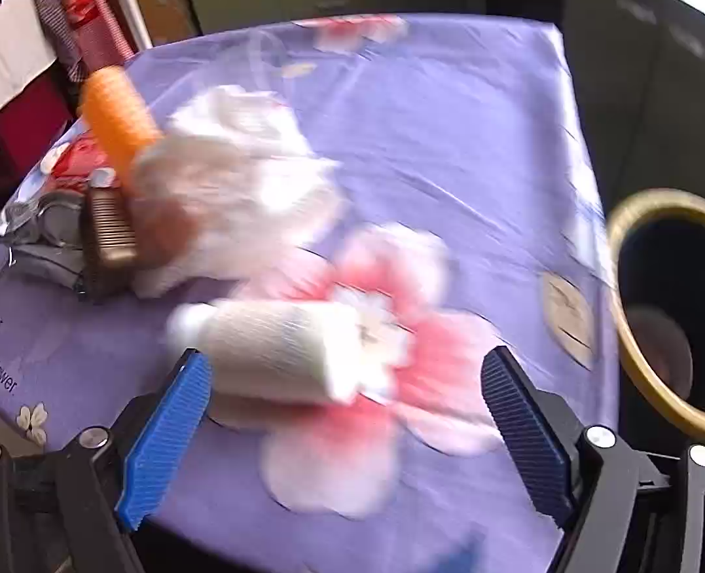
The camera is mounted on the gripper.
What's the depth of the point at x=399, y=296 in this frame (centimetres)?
Roughly 22.7 cm.
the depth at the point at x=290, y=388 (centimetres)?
I'd estimate 17.3 cm.
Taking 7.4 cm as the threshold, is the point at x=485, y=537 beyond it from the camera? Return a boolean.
true
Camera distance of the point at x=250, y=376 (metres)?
Maybe 0.174 m.
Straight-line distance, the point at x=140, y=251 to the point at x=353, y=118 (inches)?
Just about 8.6 in.
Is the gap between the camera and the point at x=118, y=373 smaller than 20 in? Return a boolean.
true
